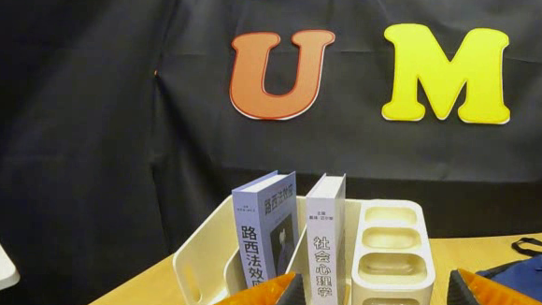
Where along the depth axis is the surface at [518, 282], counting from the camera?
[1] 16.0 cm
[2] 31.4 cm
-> 2
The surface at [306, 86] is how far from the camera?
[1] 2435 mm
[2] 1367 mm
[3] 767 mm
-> 3
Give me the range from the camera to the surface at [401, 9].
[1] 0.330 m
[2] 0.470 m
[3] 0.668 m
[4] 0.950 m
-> 3
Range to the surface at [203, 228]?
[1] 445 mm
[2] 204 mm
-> 1
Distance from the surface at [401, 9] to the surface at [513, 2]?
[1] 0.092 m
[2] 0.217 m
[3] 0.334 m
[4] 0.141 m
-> 3
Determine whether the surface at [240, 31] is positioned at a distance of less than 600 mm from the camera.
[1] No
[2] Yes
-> 1
